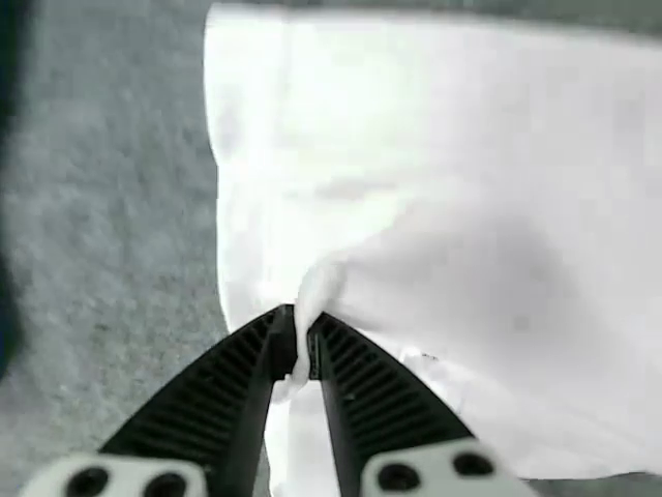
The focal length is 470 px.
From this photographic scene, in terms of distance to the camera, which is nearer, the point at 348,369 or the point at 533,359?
the point at 348,369

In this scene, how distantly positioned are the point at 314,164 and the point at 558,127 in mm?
68

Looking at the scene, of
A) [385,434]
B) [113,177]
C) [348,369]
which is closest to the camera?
[385,434]

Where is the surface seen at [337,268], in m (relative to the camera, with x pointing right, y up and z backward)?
(0.006, -0.008, -0.138)

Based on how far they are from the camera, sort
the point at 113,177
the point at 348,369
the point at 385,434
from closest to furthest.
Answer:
the point at 385,434, the point at 348,369, the point at 113,177

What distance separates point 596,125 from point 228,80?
3.96 inches

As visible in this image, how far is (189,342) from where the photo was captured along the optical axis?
152 millimetres

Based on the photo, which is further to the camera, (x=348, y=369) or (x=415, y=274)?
(x=415, y=274)

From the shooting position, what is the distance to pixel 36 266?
14.2 centimetres

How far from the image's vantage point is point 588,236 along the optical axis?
13.6cm

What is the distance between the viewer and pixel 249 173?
0.433 ft

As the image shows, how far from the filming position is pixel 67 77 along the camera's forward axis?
0.404ft

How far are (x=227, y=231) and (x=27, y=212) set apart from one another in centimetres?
5.7

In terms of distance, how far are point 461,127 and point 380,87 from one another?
0.083 feet

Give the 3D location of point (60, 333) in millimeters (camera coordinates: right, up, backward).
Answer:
(-82, -29, -150)

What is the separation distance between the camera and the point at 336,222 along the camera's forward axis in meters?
0.13

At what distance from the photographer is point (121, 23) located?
119mm

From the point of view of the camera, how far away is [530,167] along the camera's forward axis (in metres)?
0.13

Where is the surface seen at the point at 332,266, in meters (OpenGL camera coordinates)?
(0.004, -0.007, -0.138)

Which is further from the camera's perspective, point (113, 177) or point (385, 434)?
point (113, 177)

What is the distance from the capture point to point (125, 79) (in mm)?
124

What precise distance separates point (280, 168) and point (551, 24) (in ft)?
0.26
